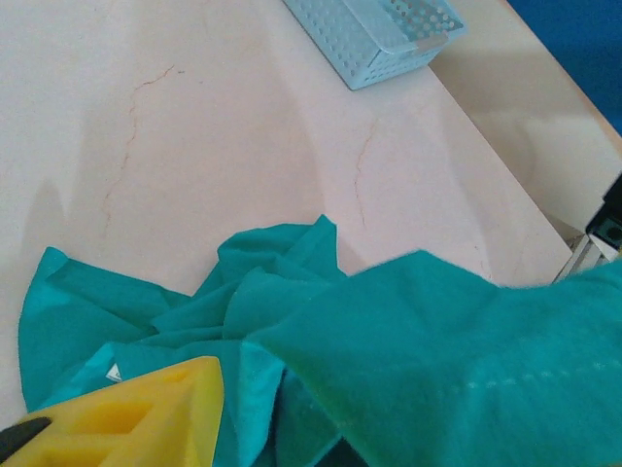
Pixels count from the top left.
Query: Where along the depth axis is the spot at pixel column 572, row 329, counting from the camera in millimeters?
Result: About 66 millimeters from the camera.
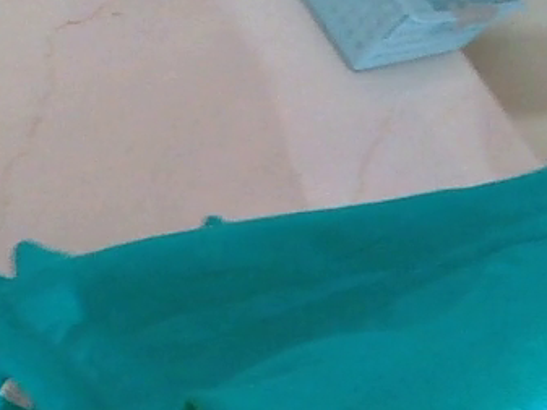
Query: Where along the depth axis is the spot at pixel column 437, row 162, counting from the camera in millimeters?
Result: About 608 millimeters from the camera.
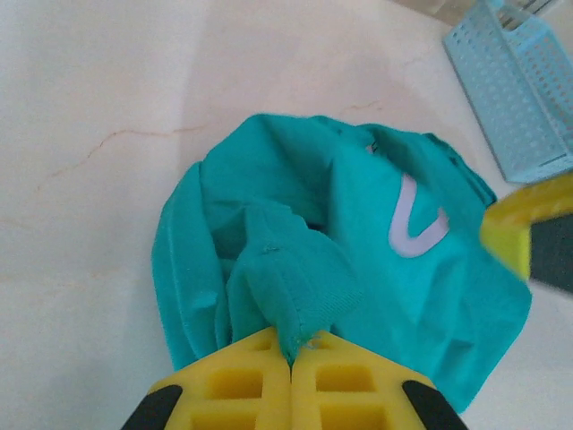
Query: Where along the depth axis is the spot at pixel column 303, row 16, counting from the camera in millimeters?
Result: About 423 millimeters from the camera.
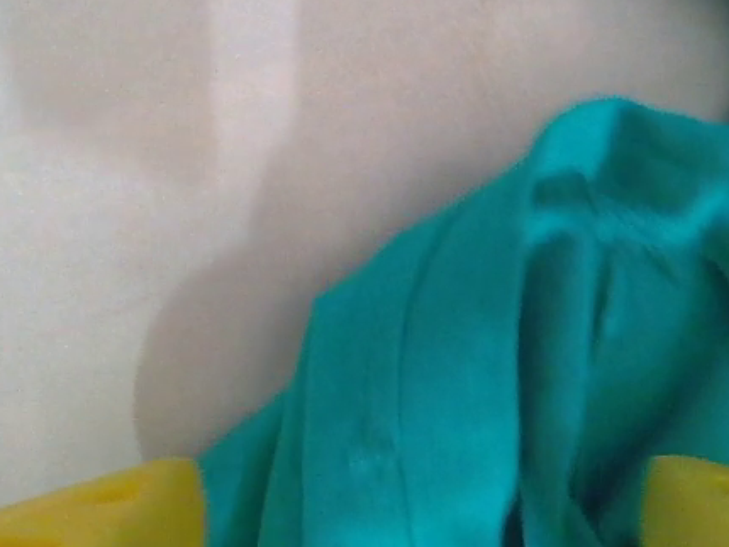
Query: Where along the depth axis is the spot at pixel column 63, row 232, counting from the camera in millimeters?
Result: About 110 millimeters from the camera.
